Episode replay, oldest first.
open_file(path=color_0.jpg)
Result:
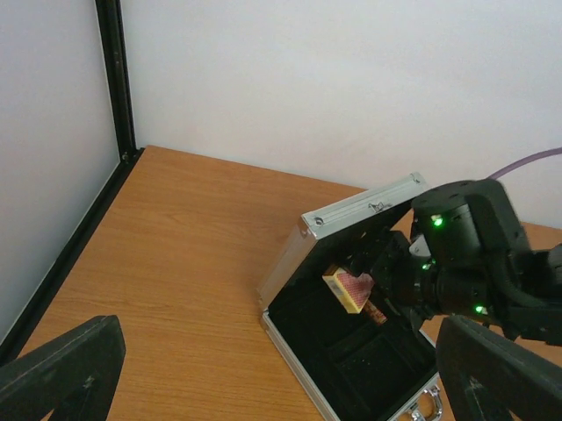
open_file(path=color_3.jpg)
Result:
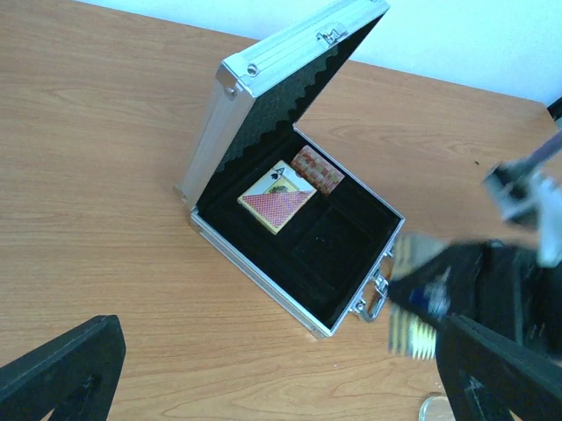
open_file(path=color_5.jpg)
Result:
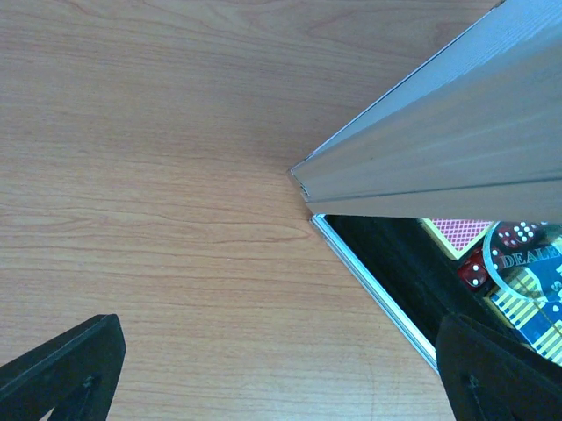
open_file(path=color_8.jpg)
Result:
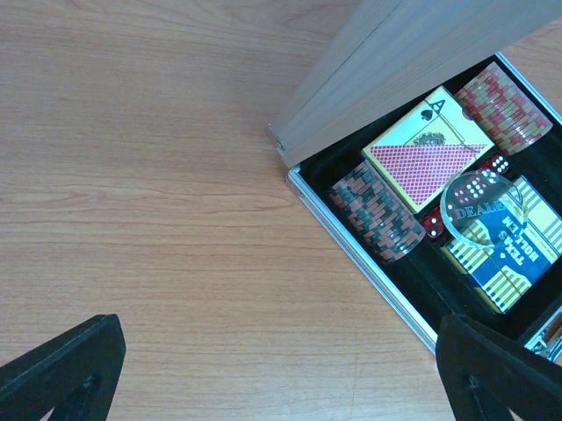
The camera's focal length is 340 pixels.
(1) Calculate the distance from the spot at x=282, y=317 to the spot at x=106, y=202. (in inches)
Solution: The distance separating the spot at x=282, y=317 and the spot at x=106, y=202 is roughly 6.3 in.
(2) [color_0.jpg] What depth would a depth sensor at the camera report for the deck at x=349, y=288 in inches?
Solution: The photo places the deck at x=349, y=288 at a depth of 17.3 in.
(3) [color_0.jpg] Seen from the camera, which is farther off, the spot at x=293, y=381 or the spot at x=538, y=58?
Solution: Looking at the spot at x=293, y=381 and the spot at x=538, y=58, the one further back is the spot at x=538, y=58.
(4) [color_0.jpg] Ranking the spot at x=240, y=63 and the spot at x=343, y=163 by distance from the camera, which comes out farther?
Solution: Of the pair the spot at x=240, y=63 and the spot at x=343, y=163, the one farther out is the spot at x=343, y=163.
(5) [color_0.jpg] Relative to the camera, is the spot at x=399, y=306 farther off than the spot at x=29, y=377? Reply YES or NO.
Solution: YES
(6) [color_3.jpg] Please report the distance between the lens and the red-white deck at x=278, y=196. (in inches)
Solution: Seen from the camera, the red-white deck at x=278, y=196 lies at a depth of 17.2 in.
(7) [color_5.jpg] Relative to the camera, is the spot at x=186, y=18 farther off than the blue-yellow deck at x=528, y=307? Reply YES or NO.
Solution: YES
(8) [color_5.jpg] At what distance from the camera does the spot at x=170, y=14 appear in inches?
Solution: The camera's distance to the spot at x=170, y=14 comes out to 10.7 in.
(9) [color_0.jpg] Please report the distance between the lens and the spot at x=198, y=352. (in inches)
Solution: The distance from the camera to the spot at x=198, y=352 is 18.5 in.
